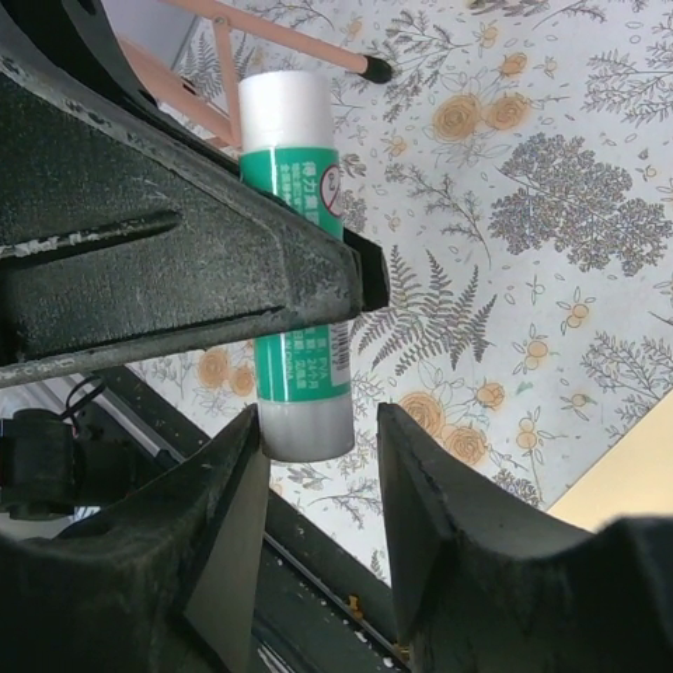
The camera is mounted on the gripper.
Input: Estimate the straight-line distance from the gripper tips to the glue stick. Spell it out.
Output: Three inches
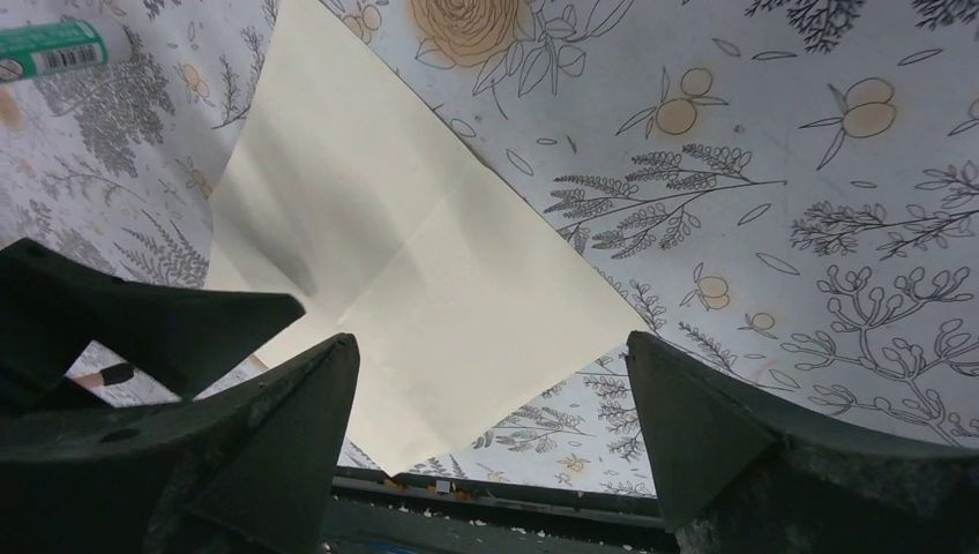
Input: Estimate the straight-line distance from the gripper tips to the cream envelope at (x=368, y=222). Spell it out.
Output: Four inches
